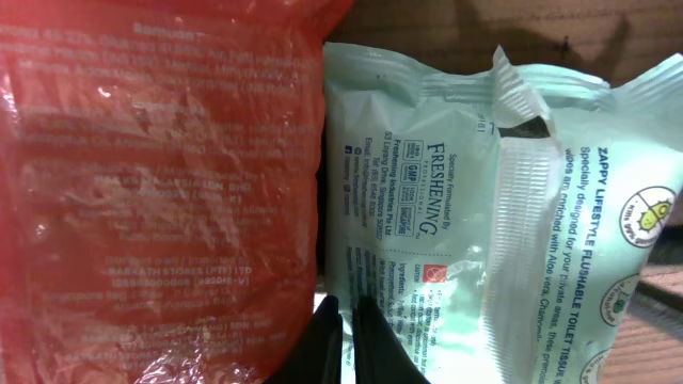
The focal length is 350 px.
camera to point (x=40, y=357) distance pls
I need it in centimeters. approximately 5.9cm
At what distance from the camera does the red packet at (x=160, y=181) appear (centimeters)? approximately 5.5cm
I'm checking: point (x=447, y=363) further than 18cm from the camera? no
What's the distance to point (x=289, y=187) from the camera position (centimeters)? approximately 6.3cm
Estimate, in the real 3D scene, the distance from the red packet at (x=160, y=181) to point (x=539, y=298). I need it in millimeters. approximately 76mm
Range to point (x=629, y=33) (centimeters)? approximately 9.3cm
